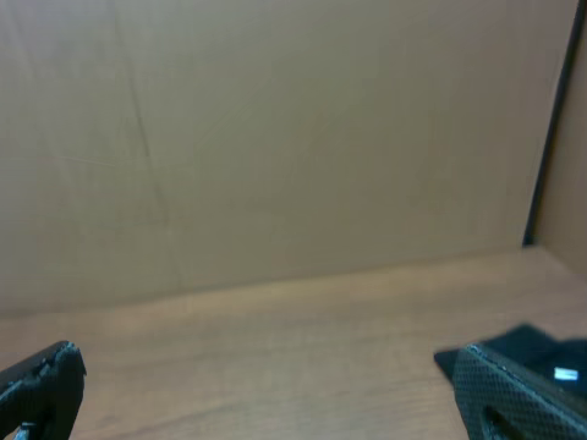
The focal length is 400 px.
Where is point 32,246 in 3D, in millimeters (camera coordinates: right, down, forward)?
(-463, 47, 671)

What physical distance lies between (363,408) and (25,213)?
24.23 inches

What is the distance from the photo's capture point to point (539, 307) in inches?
25.70

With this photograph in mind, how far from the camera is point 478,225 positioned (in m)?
0.770

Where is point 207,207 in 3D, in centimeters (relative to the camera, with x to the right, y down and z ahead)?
(-15.0, -2.2, 68.0)

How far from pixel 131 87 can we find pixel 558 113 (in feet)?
2.259

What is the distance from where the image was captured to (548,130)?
0.693 m

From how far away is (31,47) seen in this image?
0.526 meters

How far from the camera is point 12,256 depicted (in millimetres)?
675

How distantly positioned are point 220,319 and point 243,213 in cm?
19.0

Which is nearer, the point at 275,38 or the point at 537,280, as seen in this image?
the point at 275,38

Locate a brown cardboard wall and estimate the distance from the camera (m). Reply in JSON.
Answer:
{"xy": [247, 147], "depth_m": 0.639}

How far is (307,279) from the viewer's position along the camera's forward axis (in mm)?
767

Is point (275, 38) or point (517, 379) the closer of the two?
point (517, 379)

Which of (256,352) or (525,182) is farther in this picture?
(525,182)

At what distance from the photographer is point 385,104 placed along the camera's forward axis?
0.635m

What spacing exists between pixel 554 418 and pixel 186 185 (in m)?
0.636

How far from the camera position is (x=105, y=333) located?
0.675 meters
